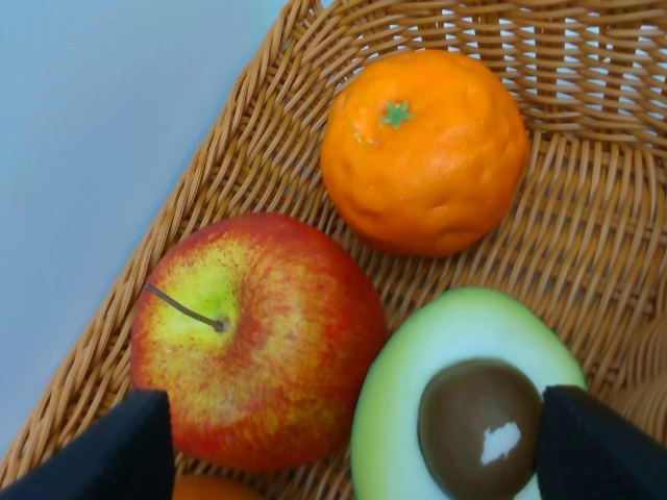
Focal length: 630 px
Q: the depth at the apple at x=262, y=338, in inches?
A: 6.5 inches
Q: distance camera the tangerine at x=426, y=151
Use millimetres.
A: 182 millimetres
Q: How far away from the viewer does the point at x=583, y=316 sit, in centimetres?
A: 19.9 centimetres
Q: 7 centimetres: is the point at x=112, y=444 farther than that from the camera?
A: Yes
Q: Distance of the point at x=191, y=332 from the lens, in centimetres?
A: 17.5 centimetres
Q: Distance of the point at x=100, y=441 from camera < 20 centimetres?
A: Yes
